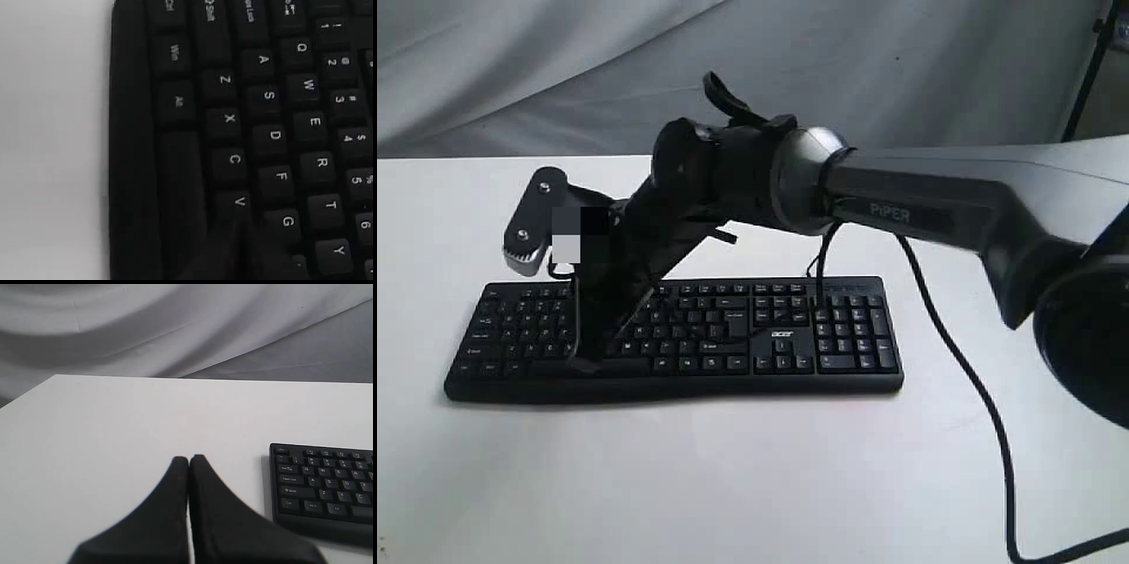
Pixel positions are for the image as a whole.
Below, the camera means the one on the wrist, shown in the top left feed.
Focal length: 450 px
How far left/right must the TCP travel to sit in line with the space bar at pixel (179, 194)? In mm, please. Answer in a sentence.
Centering the tool tip on the space bar at pixel (179, 194) calls for a sideways translation of 24 mm left.
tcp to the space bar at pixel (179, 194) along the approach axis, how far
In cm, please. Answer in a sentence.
The approach depth from the fingertips to the space bar at pixel (179, 194) is about 6.8 cm.
